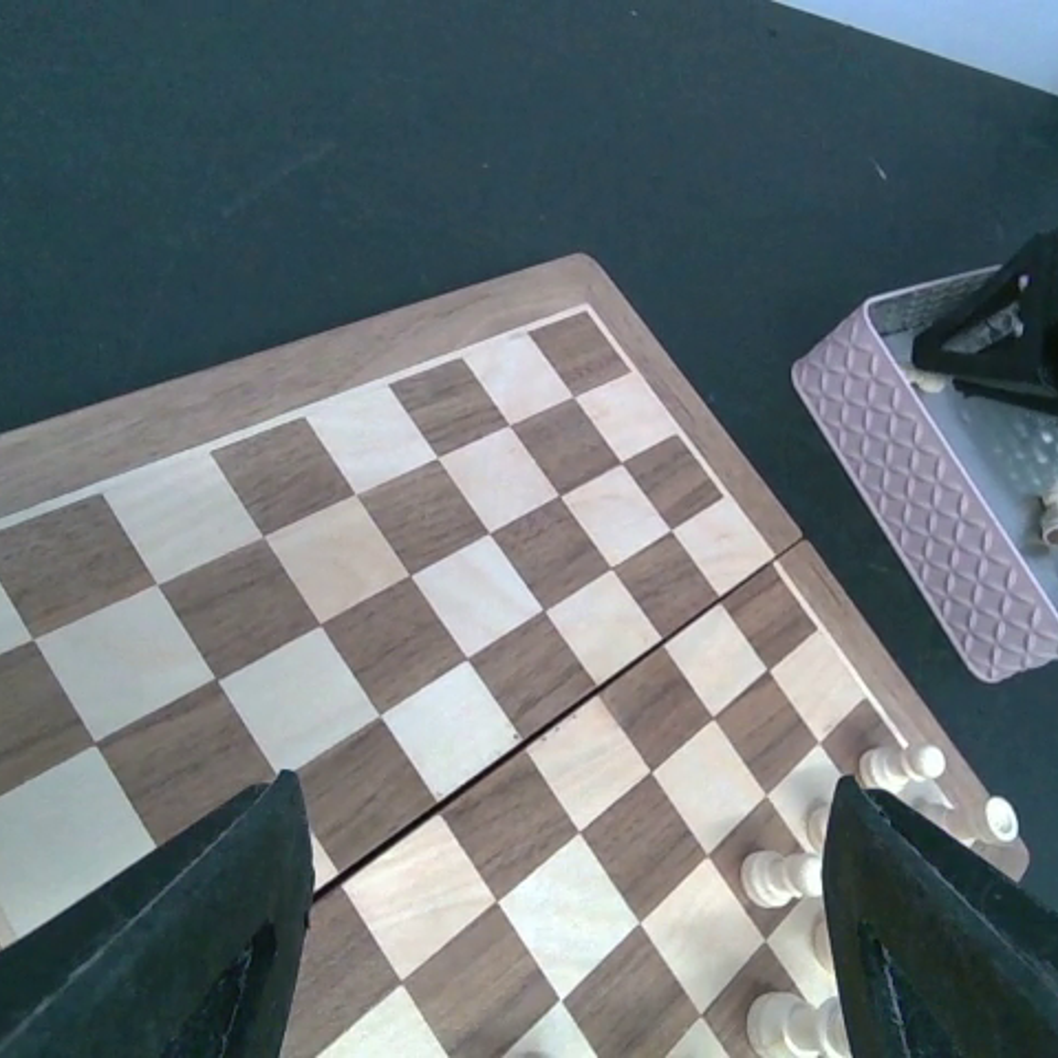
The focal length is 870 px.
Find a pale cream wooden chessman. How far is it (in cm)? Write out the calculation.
Pixel: (887, 770)
Endpoints: (858, 772), (943, 766)
Size in the image = √((943 − 858)² + (772 − 766)²) = 85 px
Actual size ≈ 2.8 cm
Depth = focal length × actual size ÷ size in the image = 870 × 2.8 ÷ 85 = 28.7 cm
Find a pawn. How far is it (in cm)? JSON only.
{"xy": [790, 1026], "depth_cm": 22.9}
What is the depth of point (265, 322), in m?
0.298
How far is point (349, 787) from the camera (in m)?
0.222
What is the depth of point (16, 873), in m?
0.185
